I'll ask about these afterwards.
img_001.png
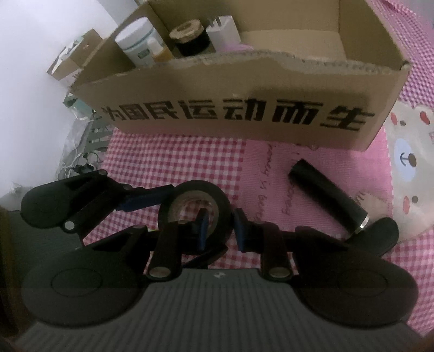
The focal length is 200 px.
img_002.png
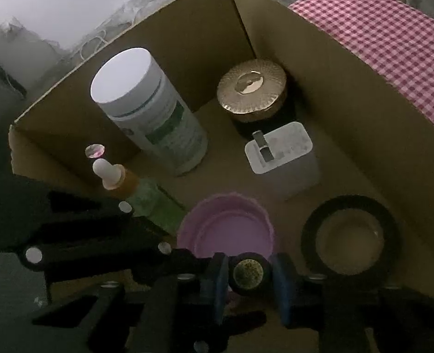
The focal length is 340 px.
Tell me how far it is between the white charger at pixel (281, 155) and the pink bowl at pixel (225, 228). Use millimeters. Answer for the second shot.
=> 74 mm
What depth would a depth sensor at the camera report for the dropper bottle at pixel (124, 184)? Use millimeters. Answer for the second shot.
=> 238 mm
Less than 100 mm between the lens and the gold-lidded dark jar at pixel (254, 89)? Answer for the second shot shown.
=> no
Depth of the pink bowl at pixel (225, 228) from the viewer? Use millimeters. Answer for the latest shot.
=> 263 mm
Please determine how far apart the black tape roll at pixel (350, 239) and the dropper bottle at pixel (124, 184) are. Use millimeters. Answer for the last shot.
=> 163 mm
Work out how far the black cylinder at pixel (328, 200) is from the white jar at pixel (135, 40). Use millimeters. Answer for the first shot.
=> 272 mm
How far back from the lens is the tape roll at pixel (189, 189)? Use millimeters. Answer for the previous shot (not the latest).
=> 162 mm
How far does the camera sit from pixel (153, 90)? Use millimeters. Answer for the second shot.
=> 238 mm
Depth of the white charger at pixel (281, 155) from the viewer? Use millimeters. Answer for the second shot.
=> 229 mm
